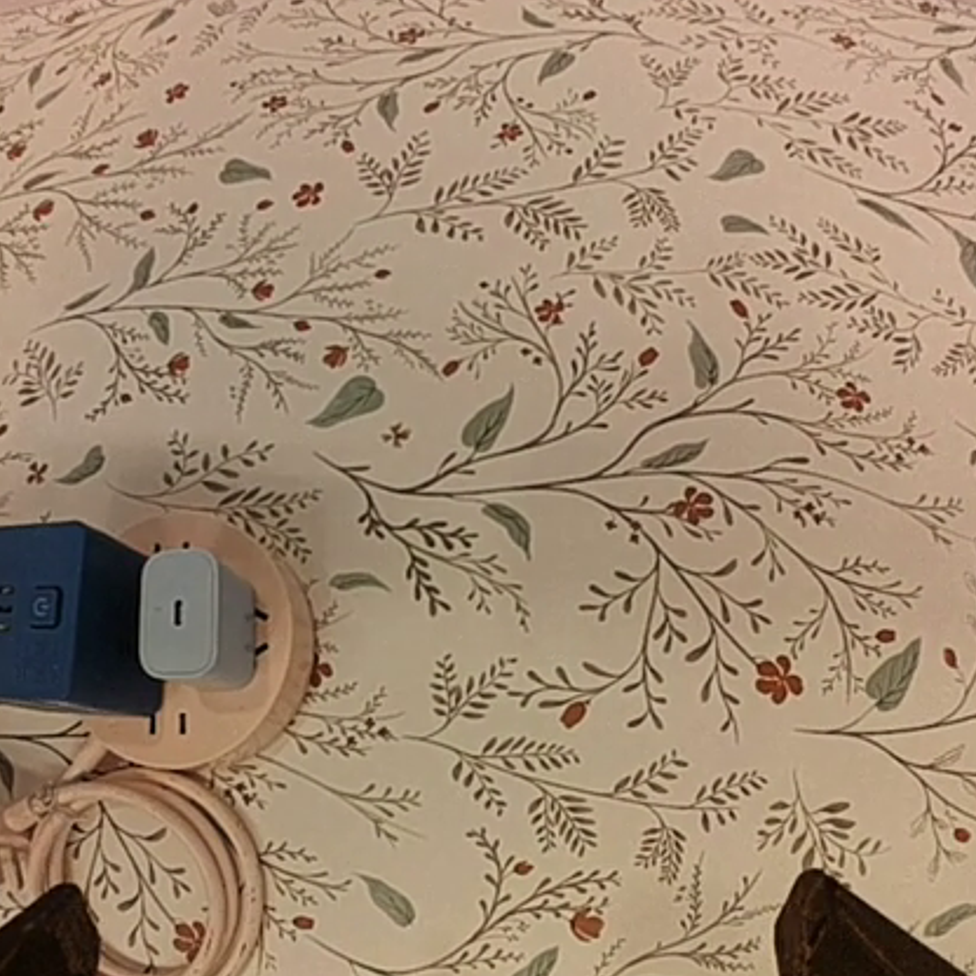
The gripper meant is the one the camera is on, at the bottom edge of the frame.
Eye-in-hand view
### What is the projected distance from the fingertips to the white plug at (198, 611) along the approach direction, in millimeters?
~151 millimeters

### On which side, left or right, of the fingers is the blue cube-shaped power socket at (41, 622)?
left

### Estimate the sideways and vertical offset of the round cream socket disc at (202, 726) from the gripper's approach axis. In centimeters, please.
8 centimeters left, 10 centimeters down

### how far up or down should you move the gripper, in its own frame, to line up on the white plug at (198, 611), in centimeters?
4 centimeters down

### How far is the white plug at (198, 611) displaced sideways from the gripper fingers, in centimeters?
7 centimeters left

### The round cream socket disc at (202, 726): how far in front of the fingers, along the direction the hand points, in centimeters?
~16 centimeters

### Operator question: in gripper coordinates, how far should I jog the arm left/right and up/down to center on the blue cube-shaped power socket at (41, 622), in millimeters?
123 millimeters left, 39 millimeters down

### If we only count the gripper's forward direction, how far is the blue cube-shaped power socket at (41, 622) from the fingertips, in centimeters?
~14 centimeters

